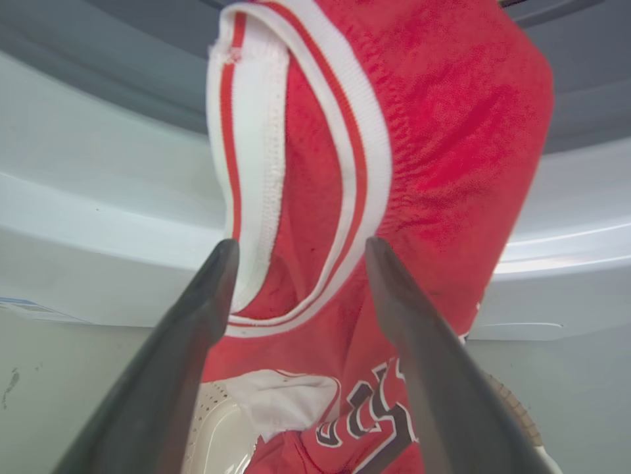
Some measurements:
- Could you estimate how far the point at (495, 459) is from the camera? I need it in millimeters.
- I'd say 51mm.
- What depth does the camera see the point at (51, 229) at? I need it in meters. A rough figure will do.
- About 0.15m.
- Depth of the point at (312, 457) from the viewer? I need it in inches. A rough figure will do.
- Approximately 9in.
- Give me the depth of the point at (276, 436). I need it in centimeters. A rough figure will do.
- That's 25cm.
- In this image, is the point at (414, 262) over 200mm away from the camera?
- nope
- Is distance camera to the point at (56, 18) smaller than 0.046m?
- nope
